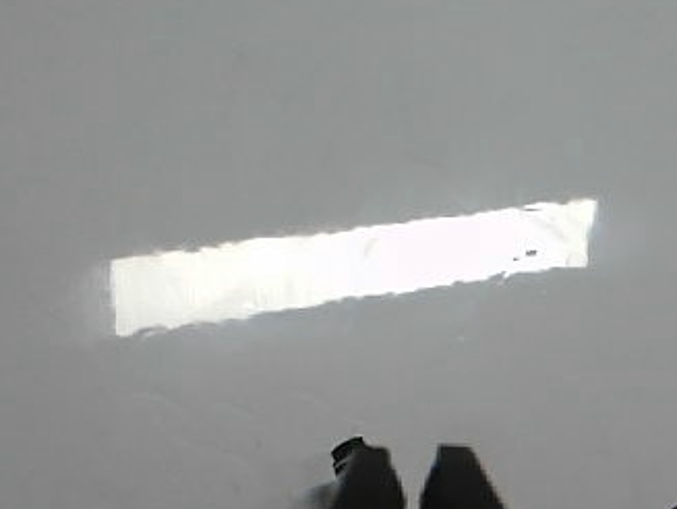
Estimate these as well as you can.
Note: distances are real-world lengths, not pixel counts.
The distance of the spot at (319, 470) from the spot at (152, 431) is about 6 centimeters.
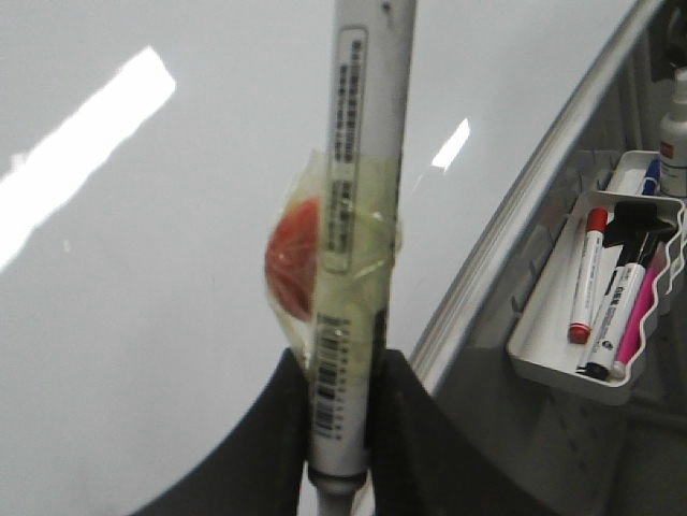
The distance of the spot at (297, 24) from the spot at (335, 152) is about 25 centimeters.
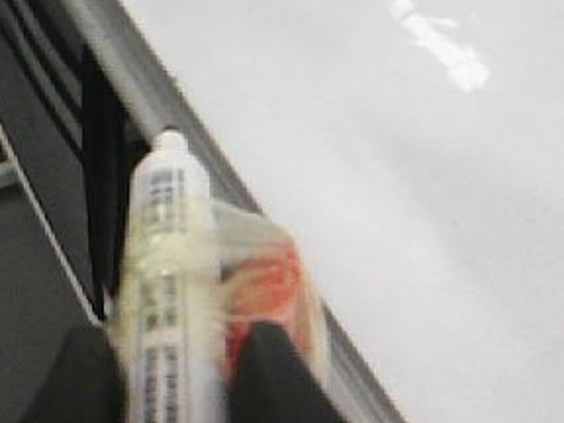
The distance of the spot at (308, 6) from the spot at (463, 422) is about 13 centimeters.
